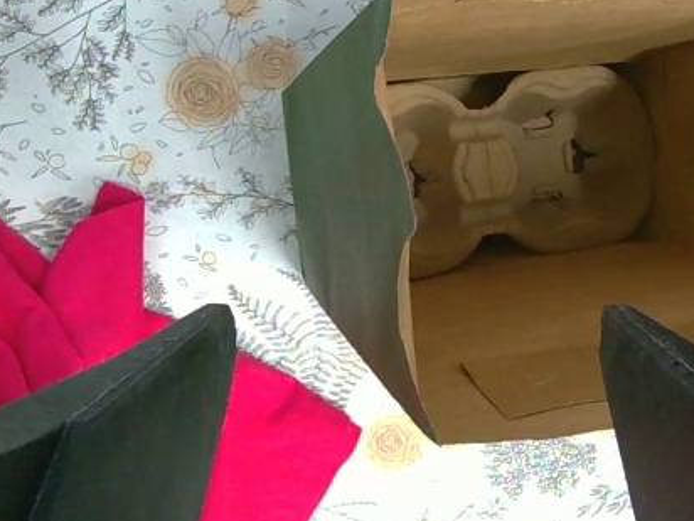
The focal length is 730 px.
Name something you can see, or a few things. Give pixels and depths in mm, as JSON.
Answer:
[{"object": "moulded cup carrier", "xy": [523, 159], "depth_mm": 401}]

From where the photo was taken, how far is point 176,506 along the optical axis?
118 millimetres

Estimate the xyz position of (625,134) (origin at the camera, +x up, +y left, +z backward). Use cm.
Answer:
(7.5, -16.6, -41.3)

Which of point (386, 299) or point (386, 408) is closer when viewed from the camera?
point (386, 299)

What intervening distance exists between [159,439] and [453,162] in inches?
11.99

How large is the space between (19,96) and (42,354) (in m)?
0.134

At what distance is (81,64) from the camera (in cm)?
39.6

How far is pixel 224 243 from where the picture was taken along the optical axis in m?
0.422

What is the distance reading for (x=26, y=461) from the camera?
7.6 centimetres

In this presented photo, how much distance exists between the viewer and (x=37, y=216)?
0.403 m

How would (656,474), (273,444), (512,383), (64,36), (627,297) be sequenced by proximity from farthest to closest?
(273,444) > (64,36) > (627,297) > (512,383) > (656,474)

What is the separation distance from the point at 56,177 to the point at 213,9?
0.406ft

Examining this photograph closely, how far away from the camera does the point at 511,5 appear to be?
21.5 centimetres

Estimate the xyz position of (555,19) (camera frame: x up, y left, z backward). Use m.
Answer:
(0.085, -0.073, -0.245)

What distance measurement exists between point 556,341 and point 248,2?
0.271 metres

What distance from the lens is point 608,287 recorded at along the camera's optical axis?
1.001 ft

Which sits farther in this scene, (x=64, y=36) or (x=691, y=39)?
(x=64, y=36)

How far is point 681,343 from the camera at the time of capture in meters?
0.113
